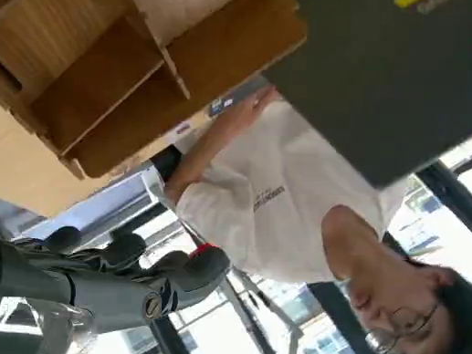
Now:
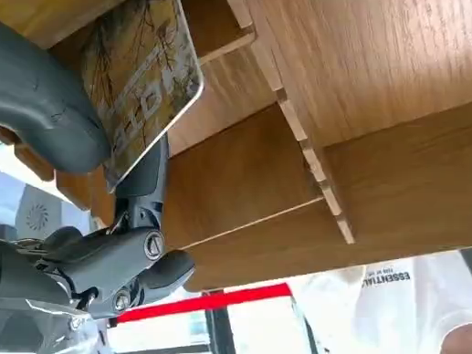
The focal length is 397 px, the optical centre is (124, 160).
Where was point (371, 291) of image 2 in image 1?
[262, 213]
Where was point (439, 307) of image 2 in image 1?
[311, 204]
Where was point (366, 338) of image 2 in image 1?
[272, 251]
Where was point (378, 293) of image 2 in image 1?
[268, 212]
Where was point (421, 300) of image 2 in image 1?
[298, 204]
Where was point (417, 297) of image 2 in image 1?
[295, 203]
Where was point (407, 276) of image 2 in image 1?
[283, 190]
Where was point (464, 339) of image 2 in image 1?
[334, 221]
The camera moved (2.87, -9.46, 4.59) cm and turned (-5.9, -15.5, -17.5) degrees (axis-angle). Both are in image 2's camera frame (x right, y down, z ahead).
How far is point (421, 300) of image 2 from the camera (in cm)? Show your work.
Match in image 1: (298, 204)
Lens distortion: small
Corrected for the turn = (298, 204) rotated by (5.9, 15.5, 17.5) degrees = (422, 243)
Shift in y = 243 - 300 = -57 px
Pixels from centre = 243 - 160 = 83 px
Depth = (focal length × move down - pixels from centre × move ahead) / shift = (397 × (-9.46) - 83 × 4.59) / (-57) = (-3755.62 - 380.97) / (-57) = -4136.59 / (-57) = 72.6 cm
